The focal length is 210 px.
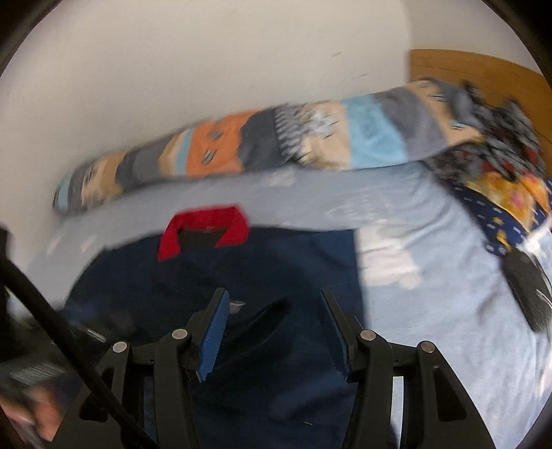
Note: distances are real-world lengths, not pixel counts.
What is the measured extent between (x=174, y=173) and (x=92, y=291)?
1.273ft

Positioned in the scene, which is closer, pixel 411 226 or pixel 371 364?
pixel 371 364

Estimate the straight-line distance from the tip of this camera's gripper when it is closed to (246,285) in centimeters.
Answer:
10.8

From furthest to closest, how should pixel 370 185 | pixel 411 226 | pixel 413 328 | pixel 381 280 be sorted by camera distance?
pixel 370 185 > pixel 411 226 > pixel 381 280 > pixel 413 328

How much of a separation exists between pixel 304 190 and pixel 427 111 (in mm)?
365

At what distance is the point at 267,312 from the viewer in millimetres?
201

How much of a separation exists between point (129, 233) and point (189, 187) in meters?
0.20

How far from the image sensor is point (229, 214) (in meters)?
0.34

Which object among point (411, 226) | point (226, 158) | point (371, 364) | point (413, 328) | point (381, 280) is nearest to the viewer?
point (371, 364)

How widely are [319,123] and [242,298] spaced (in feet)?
1.35

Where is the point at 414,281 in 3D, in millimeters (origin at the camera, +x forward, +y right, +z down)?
(218, 178, 54)

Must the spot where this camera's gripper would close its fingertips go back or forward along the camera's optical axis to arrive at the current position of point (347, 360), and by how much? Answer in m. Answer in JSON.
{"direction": "back", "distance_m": 0.064}

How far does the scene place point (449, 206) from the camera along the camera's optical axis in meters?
0.30

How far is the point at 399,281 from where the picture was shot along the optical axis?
0.22m

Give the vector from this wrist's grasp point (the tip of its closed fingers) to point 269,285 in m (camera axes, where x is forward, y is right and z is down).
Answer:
(0.099, -0.003, 0.016)

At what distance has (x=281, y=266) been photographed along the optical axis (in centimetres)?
24.6

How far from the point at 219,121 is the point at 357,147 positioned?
399mm

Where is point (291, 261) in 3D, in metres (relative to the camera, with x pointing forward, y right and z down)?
(0.249, 0.023, 0.028)

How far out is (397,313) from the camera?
19.6cm

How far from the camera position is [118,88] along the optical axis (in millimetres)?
720

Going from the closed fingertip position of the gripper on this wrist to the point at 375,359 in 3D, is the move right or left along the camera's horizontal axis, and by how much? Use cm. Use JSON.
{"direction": "right", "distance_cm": 3.5}

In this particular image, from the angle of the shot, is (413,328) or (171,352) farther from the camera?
(413,328)

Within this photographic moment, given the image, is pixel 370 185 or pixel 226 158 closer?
pixel 370 185

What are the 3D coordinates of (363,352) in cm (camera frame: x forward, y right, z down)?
(6.7, 3.5, 4.3)

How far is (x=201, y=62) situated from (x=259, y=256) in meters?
1.01

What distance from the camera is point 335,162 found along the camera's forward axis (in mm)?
443

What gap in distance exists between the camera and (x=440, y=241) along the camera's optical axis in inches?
9.84
